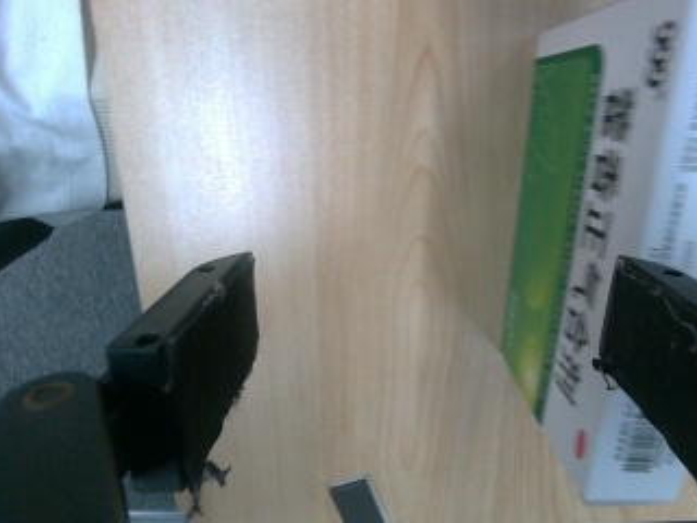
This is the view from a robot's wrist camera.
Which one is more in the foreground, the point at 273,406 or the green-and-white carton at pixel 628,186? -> the green-and-white carton at pixel 628,186
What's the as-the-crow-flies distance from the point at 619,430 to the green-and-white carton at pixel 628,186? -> 6.8cm
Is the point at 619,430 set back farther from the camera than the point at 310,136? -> nope
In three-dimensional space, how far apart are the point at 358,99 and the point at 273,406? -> 14.9cm
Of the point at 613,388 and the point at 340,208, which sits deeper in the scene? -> the point at 340,208
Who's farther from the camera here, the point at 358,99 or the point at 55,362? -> the point at 55,362
